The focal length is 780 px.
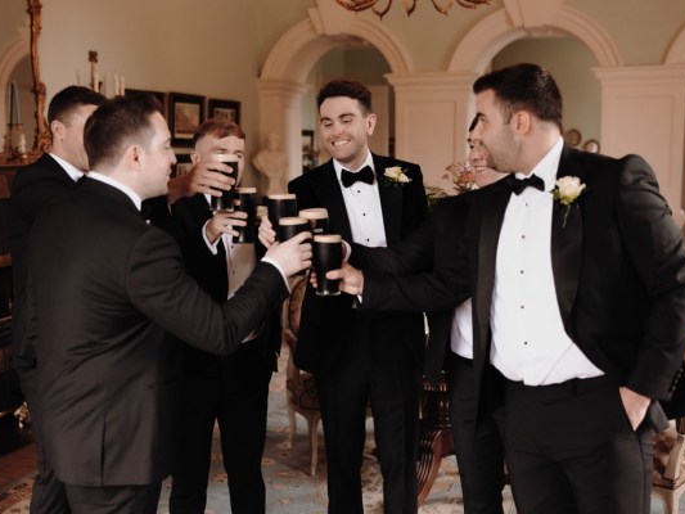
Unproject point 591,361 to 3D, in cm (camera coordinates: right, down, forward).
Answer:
(65, 27, 205)

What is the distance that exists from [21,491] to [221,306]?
2.68m

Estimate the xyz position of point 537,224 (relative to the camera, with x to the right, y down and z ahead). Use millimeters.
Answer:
(539, -91, 2162)

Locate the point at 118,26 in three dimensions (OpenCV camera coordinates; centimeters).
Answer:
(-195, -201, 683)

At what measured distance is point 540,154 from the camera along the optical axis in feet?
7.11

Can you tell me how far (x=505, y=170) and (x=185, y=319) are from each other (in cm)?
97

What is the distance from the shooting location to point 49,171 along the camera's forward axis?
2934 millimetres

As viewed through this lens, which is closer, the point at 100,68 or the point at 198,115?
the point at 100,68

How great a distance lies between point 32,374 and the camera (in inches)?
113

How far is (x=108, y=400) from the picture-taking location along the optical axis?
2057 millimetres

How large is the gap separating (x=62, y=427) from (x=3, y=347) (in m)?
3.56

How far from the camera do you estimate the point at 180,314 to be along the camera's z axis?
2008mm

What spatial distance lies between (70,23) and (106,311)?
15.9 ft

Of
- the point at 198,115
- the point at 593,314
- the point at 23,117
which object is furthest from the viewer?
the point at 198,115

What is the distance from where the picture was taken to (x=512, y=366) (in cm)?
223

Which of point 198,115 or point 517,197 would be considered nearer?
point 517,197

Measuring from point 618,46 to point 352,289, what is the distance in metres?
7.04

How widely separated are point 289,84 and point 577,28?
3437 mm

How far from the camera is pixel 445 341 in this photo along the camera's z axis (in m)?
2.64

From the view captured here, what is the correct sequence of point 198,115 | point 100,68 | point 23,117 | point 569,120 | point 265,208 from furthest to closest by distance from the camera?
point 569,120
point 198,115
point 100,68
point 23,117
point 265,208

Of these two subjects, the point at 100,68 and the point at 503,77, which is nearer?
the point at 503,77

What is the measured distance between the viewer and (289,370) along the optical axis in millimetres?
4712

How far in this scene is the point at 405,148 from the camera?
9302 mm
